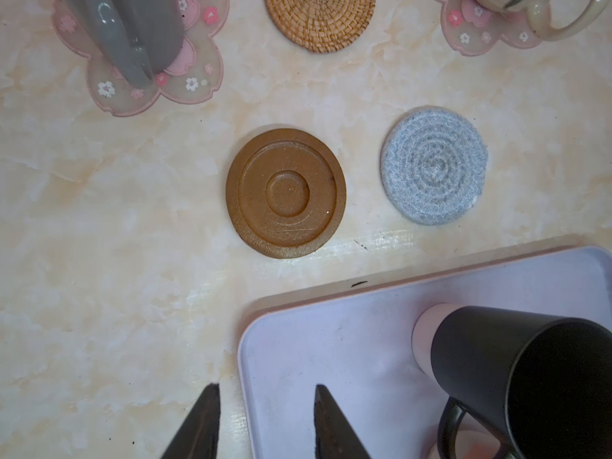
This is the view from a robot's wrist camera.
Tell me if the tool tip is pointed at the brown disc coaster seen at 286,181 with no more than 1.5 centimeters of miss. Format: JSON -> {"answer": false}
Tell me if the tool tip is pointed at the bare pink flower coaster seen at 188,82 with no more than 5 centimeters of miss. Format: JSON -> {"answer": false}
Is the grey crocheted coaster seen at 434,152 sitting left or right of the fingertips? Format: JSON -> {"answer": "right"}
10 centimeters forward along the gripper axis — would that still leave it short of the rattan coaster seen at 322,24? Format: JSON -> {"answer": true}
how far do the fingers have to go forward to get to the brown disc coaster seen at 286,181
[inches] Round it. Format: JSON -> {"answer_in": 7}
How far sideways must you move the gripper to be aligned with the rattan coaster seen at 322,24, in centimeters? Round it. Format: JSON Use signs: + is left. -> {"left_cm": -6}
